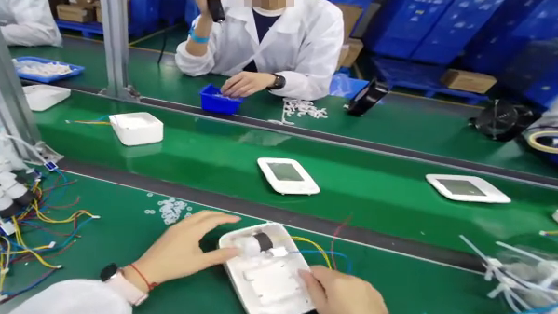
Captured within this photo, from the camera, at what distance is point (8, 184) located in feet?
1.133

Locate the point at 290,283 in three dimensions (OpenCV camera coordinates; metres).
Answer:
(0.010, 0.205, 0.385)

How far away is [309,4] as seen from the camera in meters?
0.820

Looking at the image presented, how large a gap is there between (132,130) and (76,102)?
10.79 inches

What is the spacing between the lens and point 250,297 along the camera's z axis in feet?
1.179

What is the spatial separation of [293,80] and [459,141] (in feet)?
2.145

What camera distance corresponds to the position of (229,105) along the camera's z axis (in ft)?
2.355

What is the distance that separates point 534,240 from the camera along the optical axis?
0.657m

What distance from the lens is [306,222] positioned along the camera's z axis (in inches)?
19.49

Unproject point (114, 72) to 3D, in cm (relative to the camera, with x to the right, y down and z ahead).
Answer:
(-40.4, -28.1, 63.7)

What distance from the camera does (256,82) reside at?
746mm

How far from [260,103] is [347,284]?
0.739 m

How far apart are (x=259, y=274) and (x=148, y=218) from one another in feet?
0.609

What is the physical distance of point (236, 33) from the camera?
0.890 metres

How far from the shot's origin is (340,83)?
1.636 metres

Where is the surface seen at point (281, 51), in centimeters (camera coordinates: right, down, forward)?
(0.5, -43.7, 92.0)

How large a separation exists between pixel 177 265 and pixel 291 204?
0.917 ft

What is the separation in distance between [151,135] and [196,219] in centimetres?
32.3
